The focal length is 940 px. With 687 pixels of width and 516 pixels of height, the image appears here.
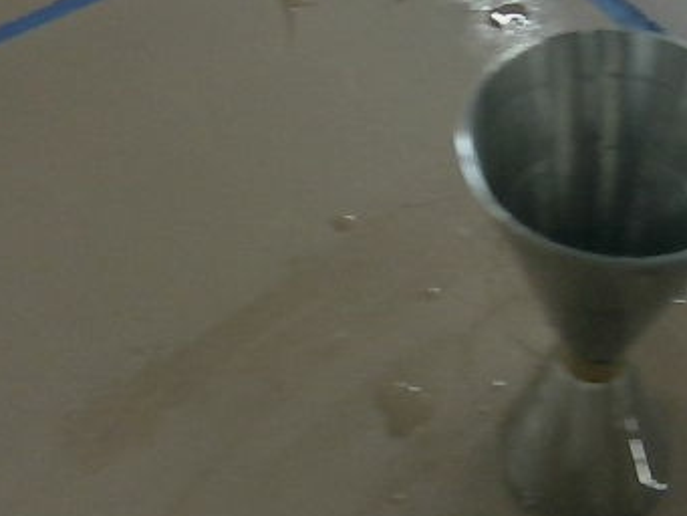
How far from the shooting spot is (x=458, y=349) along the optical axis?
0.252 metres

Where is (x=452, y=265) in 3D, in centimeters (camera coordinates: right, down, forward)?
(3.1, 0.2, 26.8)

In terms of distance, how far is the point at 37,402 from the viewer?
26.2cm

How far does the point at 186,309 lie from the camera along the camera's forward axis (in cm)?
27.2

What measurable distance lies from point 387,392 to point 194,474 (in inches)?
2.11

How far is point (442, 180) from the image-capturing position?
28.6 centimetres

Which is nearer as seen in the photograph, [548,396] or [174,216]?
[548,396]

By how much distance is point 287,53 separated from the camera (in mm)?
327

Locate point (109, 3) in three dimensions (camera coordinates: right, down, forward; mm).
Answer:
(-88, -96, 356)

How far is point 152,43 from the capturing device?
340 millimetres

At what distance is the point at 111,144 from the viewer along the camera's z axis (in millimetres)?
313

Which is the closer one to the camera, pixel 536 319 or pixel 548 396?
pixel 548 396

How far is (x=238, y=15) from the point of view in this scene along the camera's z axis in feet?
1.124

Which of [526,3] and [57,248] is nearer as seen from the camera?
[57,248]

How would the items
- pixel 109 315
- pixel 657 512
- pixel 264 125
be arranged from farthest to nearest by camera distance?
pixel 264 125
pixel 109 315
pixel 657 512

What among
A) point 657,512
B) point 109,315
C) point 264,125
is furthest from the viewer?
point 264,125

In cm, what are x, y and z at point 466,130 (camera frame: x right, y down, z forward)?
(2.2, -2.3, 16.9)

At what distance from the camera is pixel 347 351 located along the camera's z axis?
0.842 feet

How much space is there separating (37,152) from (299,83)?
0.293 ft

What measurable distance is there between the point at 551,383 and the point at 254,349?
0.082 m

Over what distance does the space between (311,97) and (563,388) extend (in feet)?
0.453

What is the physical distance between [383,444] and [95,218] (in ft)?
0.392

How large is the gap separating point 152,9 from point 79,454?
0.175m
